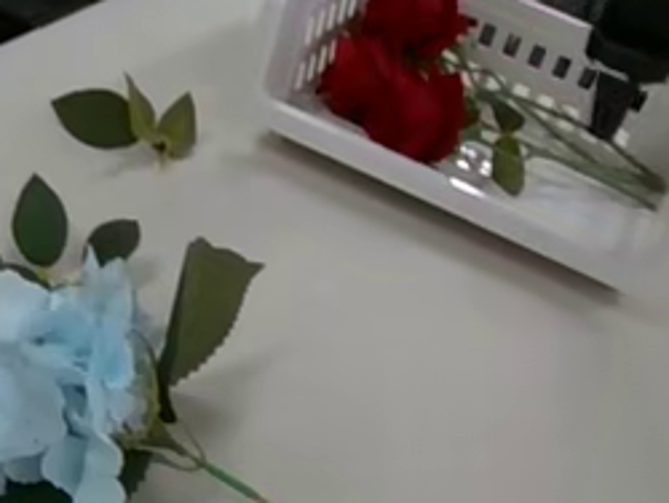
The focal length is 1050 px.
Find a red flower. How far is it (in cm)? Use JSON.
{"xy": [421, 12], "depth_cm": 87.1}
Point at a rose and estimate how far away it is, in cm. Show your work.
Location: (392, 100)
Opposite edges: (376, 140), (410, 64)
Apparent span = √((410 − 376)² + (140 − 64)²) = 83 px
Physical span ≈ 6.4 cm
Distance = focal length × physical span / apparent span = 1050 × 6.4 / 83 = 81.0 cm
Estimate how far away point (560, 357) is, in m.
0.71
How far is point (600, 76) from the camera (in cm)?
75.0
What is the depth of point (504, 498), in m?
0.58
